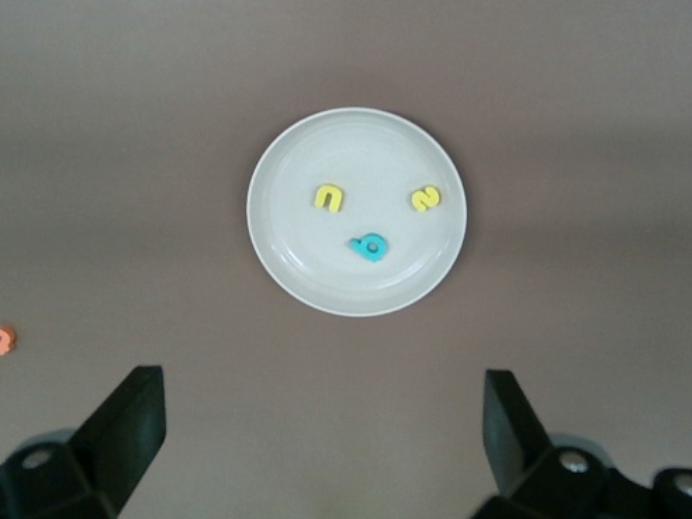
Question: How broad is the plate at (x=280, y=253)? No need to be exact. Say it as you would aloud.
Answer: twenty centimetres

